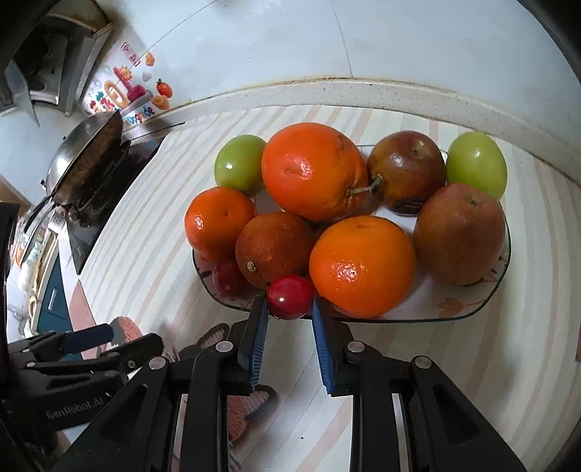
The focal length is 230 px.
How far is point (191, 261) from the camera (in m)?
0.233
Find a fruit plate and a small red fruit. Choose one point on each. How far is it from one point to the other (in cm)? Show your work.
Fruit plate: pixel (430, 300), depth ≈ 12.7 cm
Small red fruit: pixel (291, 294), depth ≈ 12.4 cm
Difference across the image ≈ 9.5 cm
Depth difference = 12.7 - 12.4 = 0.3 cm
Total distance = √(difference across the image² + depth difference²) = √(9.5² + 0.3²) = 9.5 cm
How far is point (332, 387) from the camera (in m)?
0.063
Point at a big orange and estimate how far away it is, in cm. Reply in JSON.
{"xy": [362, 264], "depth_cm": 11.0}
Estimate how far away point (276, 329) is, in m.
0.169
